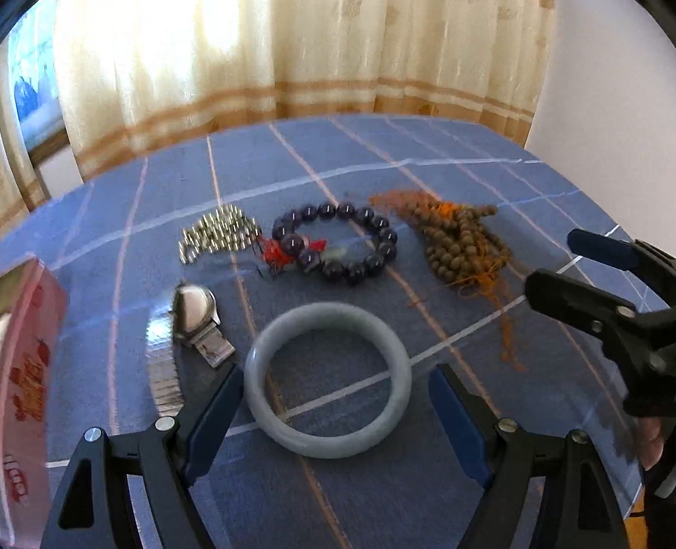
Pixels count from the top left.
depth check: the spot at pixel (338,202) vs the spot at pixel (238,412), which is farther
=> The spot at pixel (338,202), it's more distant.
Guess how far the spot at pixel (563,238) is from the lens. A rough figure will do.
=> It's about 8 in away.
Guess how far the spot at pixel (247,343) is from the lens. A rough figure will do.
=> 5 in, roughly.
I want to know how far the spot at pixel (563,238) is from the spot at pixel (338,202). A rough figure will do.
=> About 9 in apart.
closer one? the spot at pixel (310,183) / the spot at pixel (459,471)
=> The spot at pixel (459,471) is nearer.
